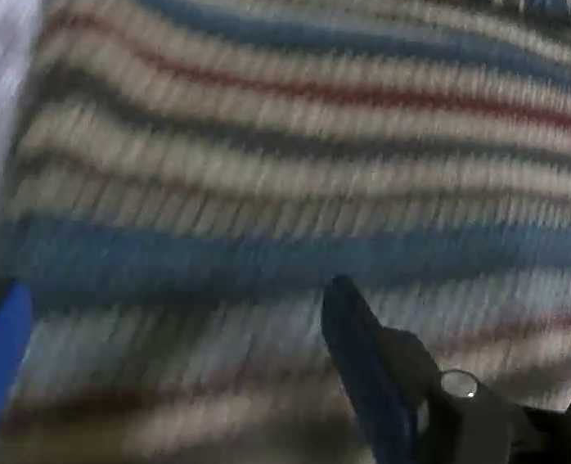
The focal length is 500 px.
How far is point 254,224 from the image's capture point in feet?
0.495

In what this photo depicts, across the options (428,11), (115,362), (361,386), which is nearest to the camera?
(361,386)

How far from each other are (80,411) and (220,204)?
7.1cm

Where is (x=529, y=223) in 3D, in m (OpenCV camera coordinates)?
(0.102, 0.000, 0.192)

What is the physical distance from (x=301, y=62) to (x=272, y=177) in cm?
5.4

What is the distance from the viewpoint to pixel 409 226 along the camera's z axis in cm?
17.4

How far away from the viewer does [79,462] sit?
10.8 centimetres

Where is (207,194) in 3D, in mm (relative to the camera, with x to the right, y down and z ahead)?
(-23, -11, 146)

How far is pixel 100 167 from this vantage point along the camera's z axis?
0.128 m

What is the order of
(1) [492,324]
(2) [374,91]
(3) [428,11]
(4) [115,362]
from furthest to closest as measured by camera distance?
(3) [428,11]
(2) [374,91]
(1) [492,324]
(4) [115,362]

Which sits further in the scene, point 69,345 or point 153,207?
point 153,207

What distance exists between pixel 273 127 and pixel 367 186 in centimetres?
3.9

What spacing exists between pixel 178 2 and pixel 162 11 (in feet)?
0.035

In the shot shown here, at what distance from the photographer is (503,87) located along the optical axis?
0.215 m

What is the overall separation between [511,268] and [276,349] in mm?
99

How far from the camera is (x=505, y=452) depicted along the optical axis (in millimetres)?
68

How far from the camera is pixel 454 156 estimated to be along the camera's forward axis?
192 mm

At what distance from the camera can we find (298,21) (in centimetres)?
19.5

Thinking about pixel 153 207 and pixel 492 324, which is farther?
pixel 492 324

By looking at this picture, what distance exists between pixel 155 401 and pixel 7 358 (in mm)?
44

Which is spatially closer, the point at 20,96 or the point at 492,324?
the point at 20,96

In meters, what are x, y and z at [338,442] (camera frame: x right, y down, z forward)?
(0.017, 0.061, 0.137)

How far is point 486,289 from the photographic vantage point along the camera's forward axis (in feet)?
0.566
